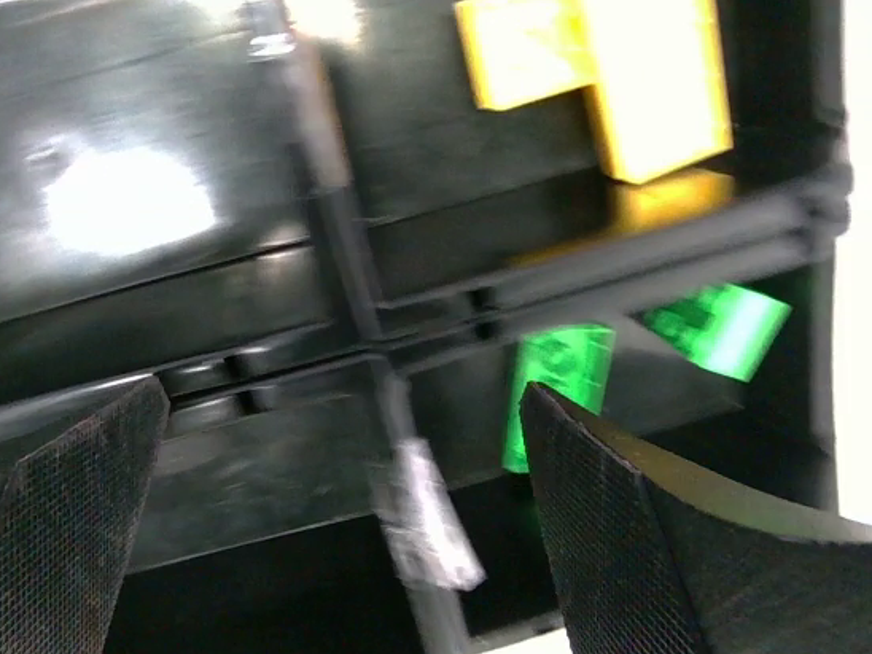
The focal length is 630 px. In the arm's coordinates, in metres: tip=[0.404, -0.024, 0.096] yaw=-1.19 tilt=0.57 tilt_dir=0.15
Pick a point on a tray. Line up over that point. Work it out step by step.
Tray: pixel (113, 312)
Spot straight below the gripper: (338, 382)
Gap right in the picture ≈ -0.068 m
Gap up in the picture ≈ 0.000 m
Picture right, in the arm's axes = (cos(yaw), sin(yaw)) = (cos(-1.19), sin(-1.19)) = (0.372, -0.928)
Picture up, in the arm's axes = (-sin(yaw), cos(yaw)) = (0.928, 0.372)
Move = gap right × picture right + gap up × picture up = -0.068 × (0.372, -0.928) + 0.000 × (0.928, 0.372) = (-0.025, 0.063) m
Goal = tip + move = (0.404, -0.024) + (-0.025, 0.063) = (0.379, 0.039) m
Distance to move = √((-0.025)² + 0.063²) = 0.068 m
Lined up before moving (within 0.02 m)? 0.068 ≥ 0.02, so no
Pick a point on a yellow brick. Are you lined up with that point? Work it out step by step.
Yellow brick: pixel (607, 42)
Spot straight below the gripper: (338, 382)
Gap right in the picture ≈ 0.085 m
Gap up in the picture ≈ 0.083 m
Picture right, in the arm's axes = (cos(yaw), sin(yaw)) = (cos(-1.19), sin(-1.19)) = (0.372, -0.928)
Picture up, in the arm's axes = (-sin(yaw), cos(yaw)) = (0.928, 0.372)
Move = gap right × picture right + gap up × picture up = 0.085 × (0.372, -0.928) + 0.083 × (0.928, 0.372) = (0.109, -0.048) m
Goal = tip + move = (0.404, -0.024) + (0.109, -0.048) = (0.513, -0.072) m
Distance to move = √(0.109² + (-0.048)²) = 0.119 m
Lined up (within 0.02 m)? 0.119 ≥ 0.02, so no
